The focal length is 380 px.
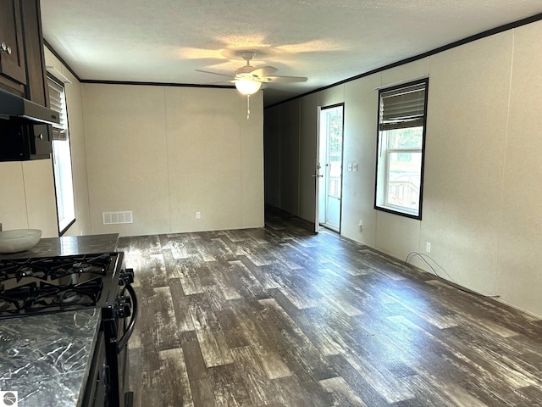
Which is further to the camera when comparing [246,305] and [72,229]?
[72,229]

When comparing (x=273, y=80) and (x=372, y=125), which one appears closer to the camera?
(x=273, y=80)

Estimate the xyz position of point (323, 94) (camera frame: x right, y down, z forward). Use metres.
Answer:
(0.91, -1.88, 6.49)

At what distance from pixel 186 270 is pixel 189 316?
1282 millimetres

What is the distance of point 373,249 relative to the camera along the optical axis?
527 cm

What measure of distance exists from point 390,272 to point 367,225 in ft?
4.10

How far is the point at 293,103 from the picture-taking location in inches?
306

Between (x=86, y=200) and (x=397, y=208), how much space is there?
14.8ft

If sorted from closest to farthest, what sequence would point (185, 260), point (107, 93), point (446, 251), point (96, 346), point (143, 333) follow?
point (96, 346) < point (143, 333) < point (446, 251) < point (185, 260) < point (107, 93)

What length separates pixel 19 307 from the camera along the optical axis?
1.23 metres

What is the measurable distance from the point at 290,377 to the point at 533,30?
3252 millimetres

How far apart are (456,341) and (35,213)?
11.0 feet

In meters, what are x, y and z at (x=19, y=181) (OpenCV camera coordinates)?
(-1.77, -0.16, 2.64)

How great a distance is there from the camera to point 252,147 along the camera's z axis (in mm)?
6566

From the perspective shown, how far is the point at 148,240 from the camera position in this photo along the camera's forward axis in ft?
19.3

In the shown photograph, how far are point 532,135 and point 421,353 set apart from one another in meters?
2.00

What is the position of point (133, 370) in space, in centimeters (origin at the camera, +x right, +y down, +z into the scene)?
(-88, 106, 240)

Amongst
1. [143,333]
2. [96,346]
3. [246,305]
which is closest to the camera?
[96,346]

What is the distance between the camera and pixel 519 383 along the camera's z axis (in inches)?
88.3

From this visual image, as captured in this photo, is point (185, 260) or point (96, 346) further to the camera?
point (185, 260)

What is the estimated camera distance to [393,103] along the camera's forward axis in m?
4.77

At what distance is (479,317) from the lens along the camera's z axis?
3139 mm

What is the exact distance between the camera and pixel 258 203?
675 centimetres
